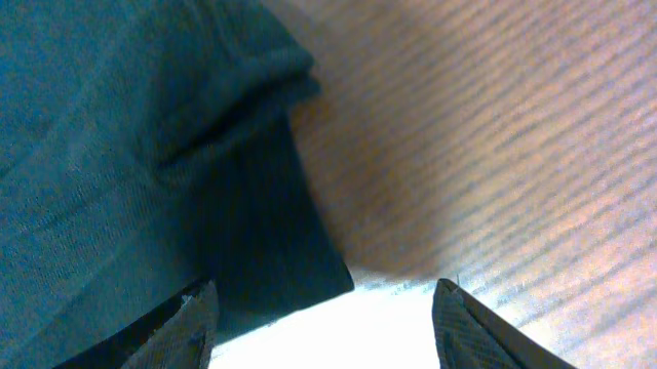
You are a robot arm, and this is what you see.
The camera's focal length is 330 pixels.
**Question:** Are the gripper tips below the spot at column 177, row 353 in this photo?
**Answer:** no

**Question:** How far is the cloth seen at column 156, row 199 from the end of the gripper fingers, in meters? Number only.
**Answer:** 0.070

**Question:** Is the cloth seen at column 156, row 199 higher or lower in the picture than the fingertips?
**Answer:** higher

